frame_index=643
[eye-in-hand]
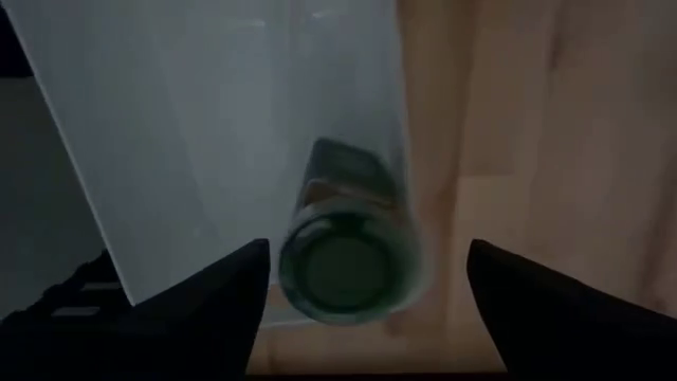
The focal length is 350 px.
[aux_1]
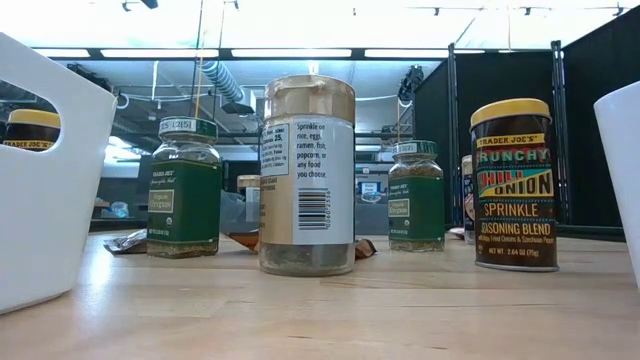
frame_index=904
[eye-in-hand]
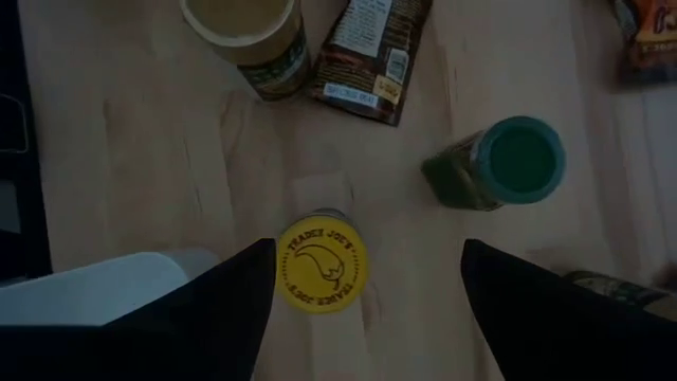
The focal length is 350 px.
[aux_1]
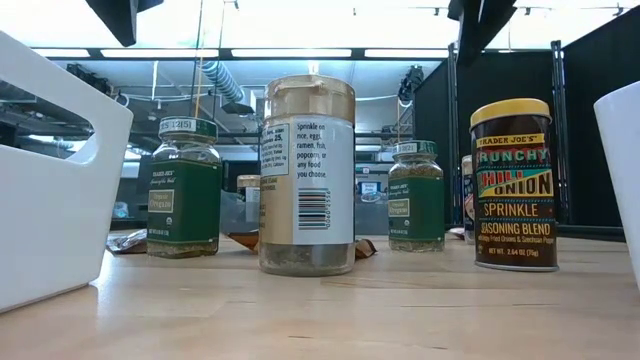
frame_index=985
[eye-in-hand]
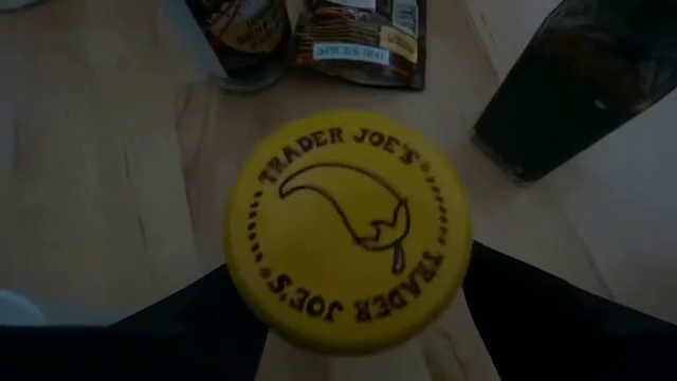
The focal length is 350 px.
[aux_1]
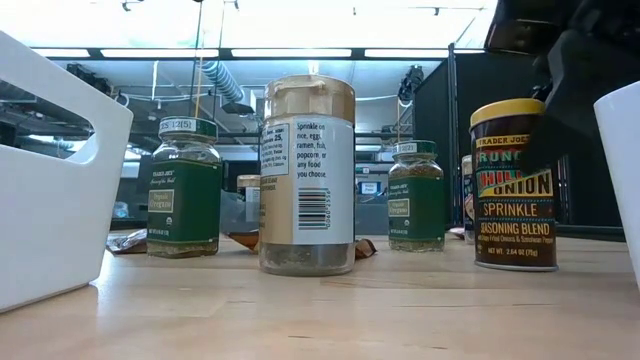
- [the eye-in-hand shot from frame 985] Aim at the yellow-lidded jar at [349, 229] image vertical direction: up
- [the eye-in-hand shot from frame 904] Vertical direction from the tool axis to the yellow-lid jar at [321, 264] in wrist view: down
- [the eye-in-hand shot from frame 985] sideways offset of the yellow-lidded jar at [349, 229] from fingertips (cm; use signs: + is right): -1
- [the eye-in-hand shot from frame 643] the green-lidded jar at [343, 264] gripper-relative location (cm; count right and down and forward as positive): -1, 1, 0
